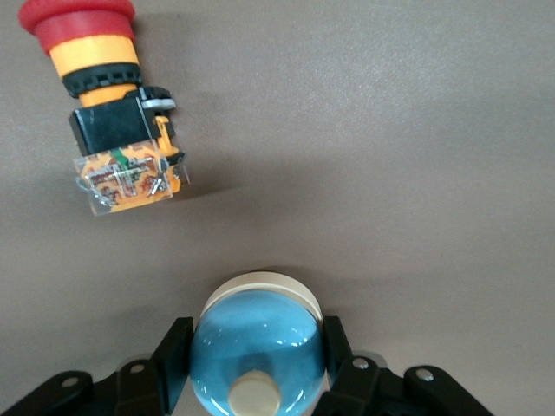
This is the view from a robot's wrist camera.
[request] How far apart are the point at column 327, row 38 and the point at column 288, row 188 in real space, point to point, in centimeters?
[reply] Just about 6.7 centimetres.
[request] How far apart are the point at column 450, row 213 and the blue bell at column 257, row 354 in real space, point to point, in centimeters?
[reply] Just about 10.9 centimetres.
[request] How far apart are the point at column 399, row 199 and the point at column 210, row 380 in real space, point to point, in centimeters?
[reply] Just about 11.2 centimetres.
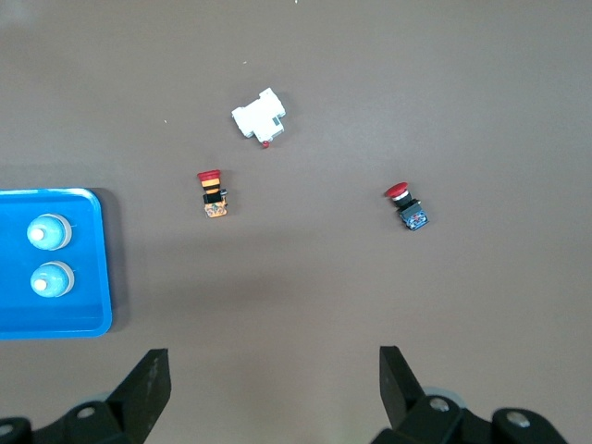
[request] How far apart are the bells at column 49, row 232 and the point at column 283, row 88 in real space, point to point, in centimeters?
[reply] Just about 46.5 centimetres.
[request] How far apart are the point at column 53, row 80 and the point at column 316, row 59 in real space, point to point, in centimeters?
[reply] Just about 44.9 centimetres.
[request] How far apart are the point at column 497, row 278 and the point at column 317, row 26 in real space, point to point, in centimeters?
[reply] Just about 53.5 centimetres.
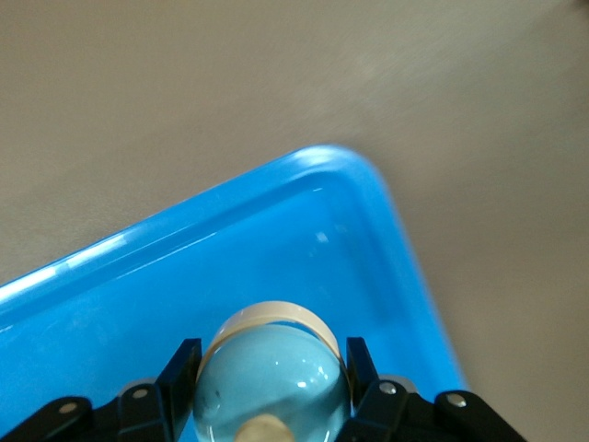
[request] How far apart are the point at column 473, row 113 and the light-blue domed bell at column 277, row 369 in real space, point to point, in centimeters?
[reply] Just about 19.4 centimetres.
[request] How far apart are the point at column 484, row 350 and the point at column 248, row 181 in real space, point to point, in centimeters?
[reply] Just about 19.8 centimetres.
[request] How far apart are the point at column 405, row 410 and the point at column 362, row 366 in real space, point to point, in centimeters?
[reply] Just about 2.6 centimetres.
